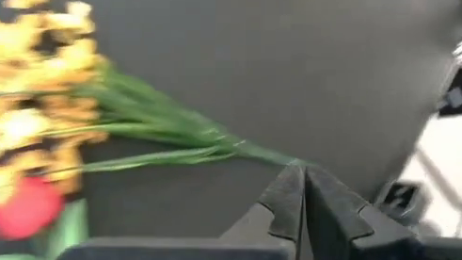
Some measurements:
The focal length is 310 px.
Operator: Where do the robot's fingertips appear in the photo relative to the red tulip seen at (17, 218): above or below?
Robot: The robot's fingertips appear above the red tulip seen at (17, 218) in the photo.
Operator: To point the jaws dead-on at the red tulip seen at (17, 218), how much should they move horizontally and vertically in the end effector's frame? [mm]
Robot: Shift 170 millimeters to the left and 60 millimeters down.
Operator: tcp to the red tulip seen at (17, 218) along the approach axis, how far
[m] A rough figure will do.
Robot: 0.06 meters.
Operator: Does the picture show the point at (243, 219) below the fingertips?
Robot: Yes.
